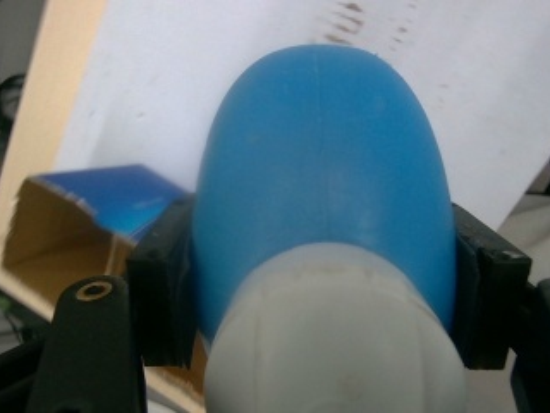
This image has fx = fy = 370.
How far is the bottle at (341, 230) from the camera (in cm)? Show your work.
True size: about 5.9 cm
Endpoints: (193, 238), (453, 224)
Size in the image = sqrt((453 - 193)^2 + (238 - 224)^2) = 260 px
Distance from the camera = focal length * true size / size in the image = 370 * 5.9 / 260 = 8.4 cm
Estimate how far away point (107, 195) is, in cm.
34.3
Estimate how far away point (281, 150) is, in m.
0.081
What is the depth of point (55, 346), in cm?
5.8
